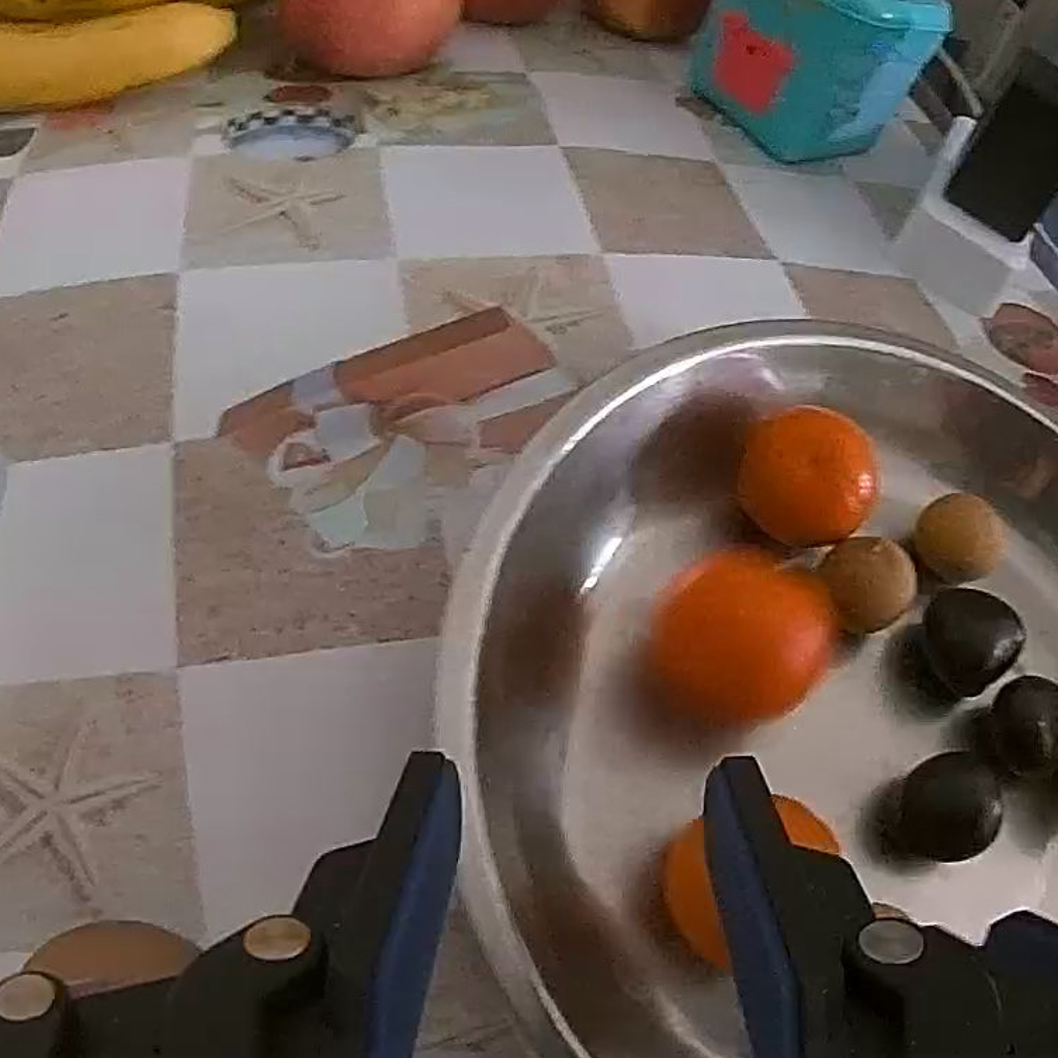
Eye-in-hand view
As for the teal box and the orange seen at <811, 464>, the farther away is the teal box.
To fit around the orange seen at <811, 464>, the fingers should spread 3.7 cm.
